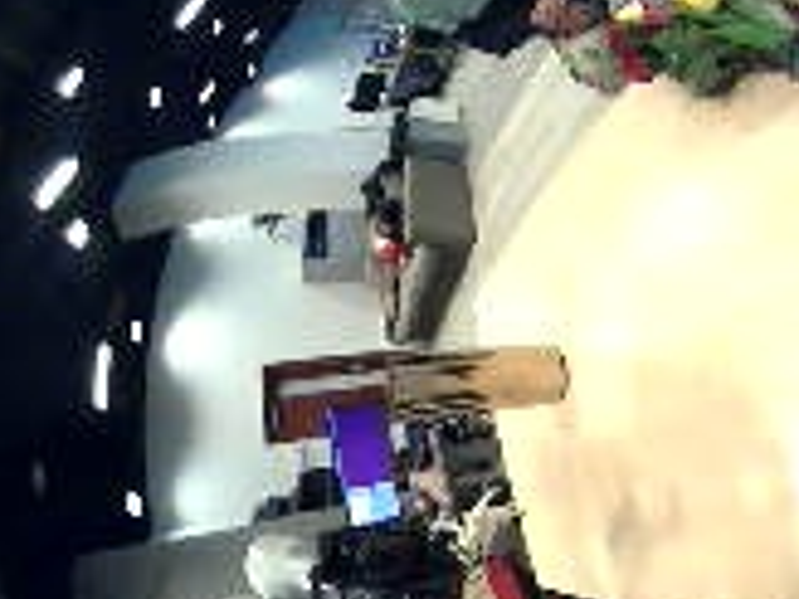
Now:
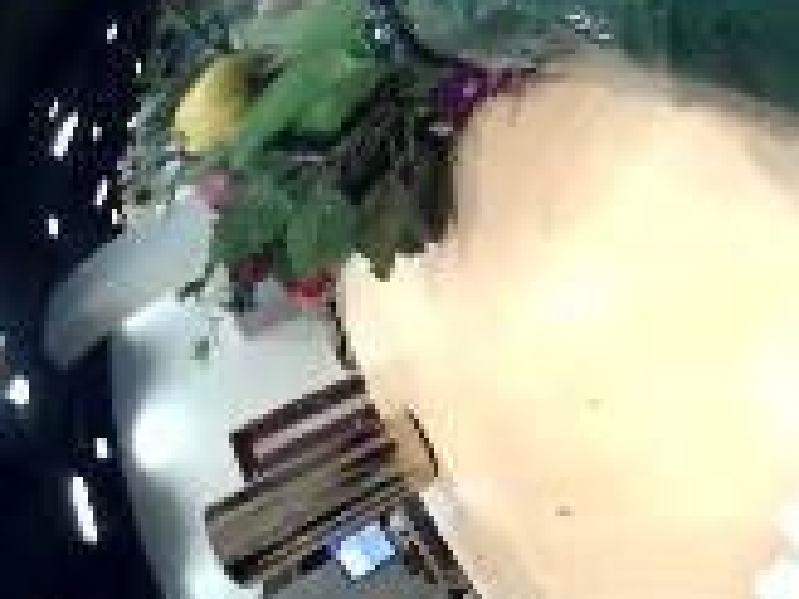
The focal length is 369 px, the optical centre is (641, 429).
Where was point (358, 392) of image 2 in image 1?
[395, 365]
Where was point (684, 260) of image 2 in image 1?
[796, 281]
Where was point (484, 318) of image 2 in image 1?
[692, 290]
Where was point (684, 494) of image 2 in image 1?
[778, 359]
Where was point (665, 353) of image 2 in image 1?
[783, 307]
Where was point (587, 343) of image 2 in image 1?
[751, 303]
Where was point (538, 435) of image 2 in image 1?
[705, 345]
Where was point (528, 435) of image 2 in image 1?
[697, 346]
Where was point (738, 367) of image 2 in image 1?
out of view
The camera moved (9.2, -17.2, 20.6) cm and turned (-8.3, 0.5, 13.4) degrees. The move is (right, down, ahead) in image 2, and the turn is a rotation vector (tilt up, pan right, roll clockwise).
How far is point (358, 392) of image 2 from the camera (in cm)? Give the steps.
Match in image 1: (395, 365)
Lens distortion: too large to triangulate
Depth by eye ≈ 353.5 cm
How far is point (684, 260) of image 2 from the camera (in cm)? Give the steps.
Match in image 1: (796, 281)
Lens distortion: too large to triangulate
Depth by eye ≈ 9.3 cm
